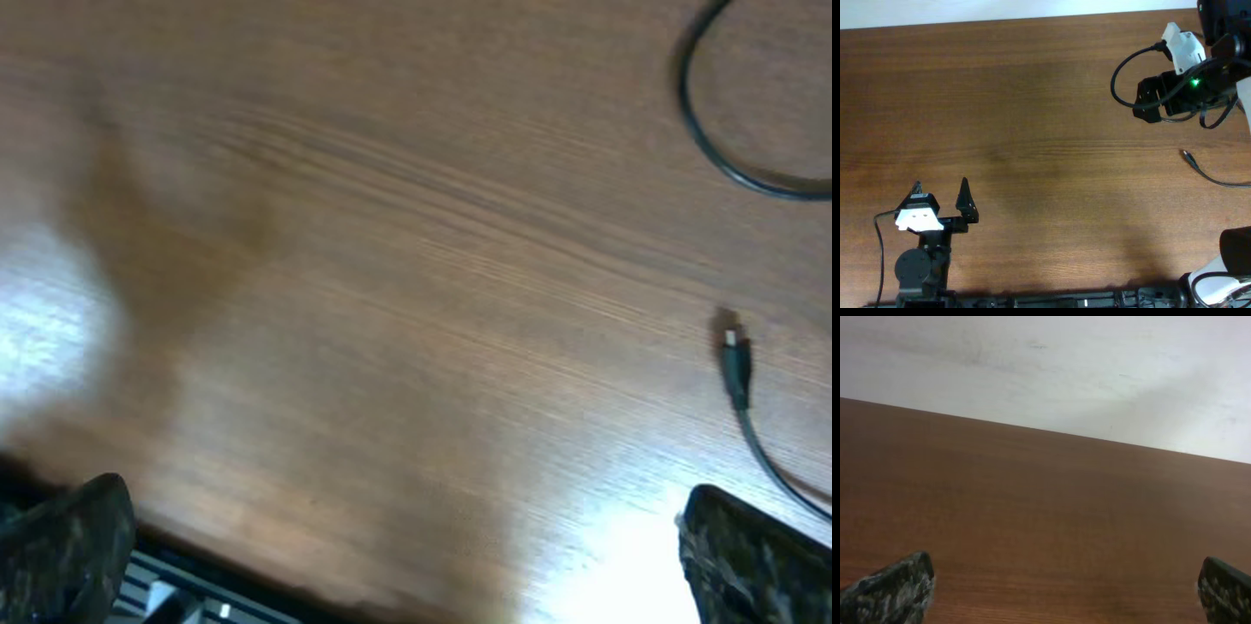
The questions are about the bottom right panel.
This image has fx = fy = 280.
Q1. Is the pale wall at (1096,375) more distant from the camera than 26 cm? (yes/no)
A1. yes

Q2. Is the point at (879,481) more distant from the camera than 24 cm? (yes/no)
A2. yes

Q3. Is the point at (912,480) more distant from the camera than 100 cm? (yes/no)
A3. no

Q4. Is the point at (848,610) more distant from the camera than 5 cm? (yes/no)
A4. yes

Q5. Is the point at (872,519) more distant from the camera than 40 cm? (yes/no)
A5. no

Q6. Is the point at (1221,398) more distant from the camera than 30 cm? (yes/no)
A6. yes

